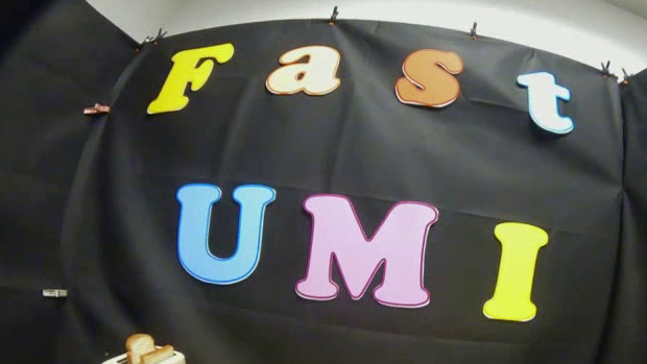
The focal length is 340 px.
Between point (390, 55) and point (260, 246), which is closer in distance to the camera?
point (260, 246)

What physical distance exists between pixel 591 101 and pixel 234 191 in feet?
3.851

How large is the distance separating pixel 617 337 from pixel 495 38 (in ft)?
4.035

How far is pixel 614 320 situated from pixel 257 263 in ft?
3.351

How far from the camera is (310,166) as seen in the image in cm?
93.9

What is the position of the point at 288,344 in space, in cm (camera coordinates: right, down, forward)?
(-11.6, 46.2, 79.0)

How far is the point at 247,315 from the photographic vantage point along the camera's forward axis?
32.92 inches

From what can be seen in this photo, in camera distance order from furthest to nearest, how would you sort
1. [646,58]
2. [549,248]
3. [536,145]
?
1. [646,58]
2. [536,145]
3. [549,248]

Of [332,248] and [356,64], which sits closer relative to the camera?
[332,248]

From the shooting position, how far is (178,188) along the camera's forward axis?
3.287 ft

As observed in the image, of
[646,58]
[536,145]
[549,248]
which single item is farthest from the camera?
[646,58]

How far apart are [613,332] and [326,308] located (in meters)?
0.817

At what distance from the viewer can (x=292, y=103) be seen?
102.3cm

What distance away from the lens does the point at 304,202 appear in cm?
90.5

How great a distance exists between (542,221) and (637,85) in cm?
74.8

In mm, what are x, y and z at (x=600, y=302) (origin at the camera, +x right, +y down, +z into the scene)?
(758, 357, 658)

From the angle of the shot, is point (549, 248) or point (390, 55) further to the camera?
point (390, 55)

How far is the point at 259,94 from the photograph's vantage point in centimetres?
105.9

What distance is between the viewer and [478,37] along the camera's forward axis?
3.386 ft

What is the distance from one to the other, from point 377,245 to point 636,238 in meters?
0.760

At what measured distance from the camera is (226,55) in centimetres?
115.9

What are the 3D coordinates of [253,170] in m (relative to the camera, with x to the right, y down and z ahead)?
(-0.202, -0.044, 0.967)

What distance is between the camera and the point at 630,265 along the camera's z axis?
2.106 feet
